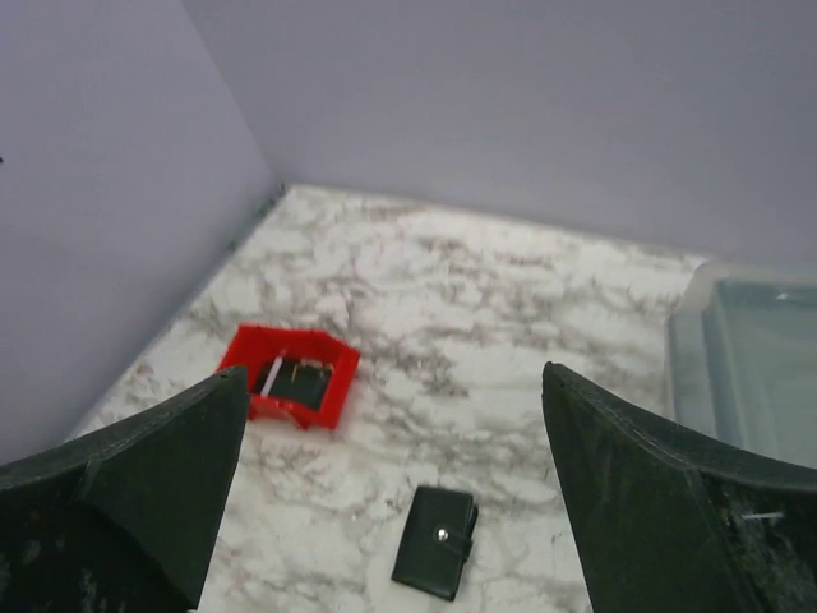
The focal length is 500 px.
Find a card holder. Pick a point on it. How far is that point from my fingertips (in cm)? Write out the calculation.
Where the fingertips would meet: at (392, 375), depth ≈ 14.9 cm
Card holder: at (435, 543), depth ≈ 55.2 cm
Ahead = object depth - fingertip depth = 55.2 - 14.9 = 40.3 cm
Right of the fingertips ≈ 3.2 cm
Down from the fingertips ≈ 23.9 cm
Total distance = sqrt(ahead^2 + right^2 + down^2) = sqrt(40.3^2 + 3.2^2 + 23.9^2) = 47.0 cm
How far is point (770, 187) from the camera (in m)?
0.616
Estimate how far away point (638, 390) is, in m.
0.627
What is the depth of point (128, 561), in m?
0.086
